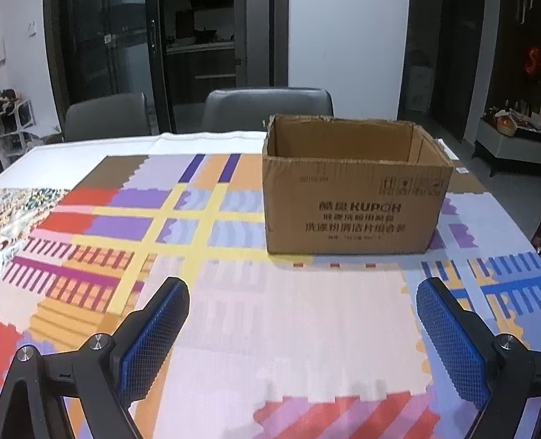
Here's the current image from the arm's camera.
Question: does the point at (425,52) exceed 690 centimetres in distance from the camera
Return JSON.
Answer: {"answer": false}

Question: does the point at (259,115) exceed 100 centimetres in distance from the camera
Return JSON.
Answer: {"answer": false}

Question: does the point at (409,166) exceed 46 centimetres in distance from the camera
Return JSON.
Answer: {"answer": false}

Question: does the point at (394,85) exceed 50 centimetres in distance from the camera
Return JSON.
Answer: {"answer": true}

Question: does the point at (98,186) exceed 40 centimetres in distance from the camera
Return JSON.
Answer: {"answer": true}

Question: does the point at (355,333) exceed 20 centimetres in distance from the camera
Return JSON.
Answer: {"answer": true}

